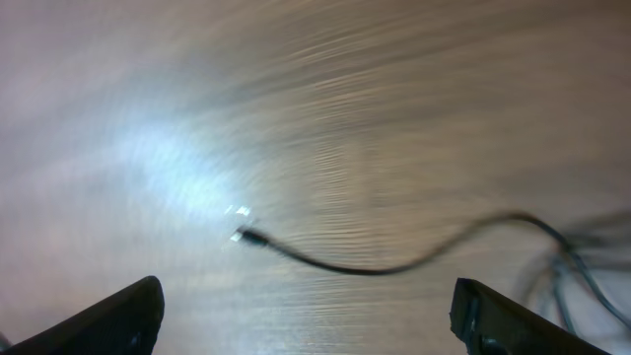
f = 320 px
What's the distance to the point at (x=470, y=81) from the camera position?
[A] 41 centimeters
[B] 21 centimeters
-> B
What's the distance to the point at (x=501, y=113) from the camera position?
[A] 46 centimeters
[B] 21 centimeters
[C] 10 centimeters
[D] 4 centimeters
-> B
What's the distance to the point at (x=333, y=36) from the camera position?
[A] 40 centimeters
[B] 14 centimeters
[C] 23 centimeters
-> C
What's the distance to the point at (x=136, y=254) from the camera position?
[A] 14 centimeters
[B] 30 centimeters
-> B
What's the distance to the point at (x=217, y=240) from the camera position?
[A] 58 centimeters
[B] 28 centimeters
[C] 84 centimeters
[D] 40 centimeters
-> B
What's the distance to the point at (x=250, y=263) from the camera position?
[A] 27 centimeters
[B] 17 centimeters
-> A
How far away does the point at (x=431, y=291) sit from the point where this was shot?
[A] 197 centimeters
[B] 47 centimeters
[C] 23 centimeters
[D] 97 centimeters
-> C
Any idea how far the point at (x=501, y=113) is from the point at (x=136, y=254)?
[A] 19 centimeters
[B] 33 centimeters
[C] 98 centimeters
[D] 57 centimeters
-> B
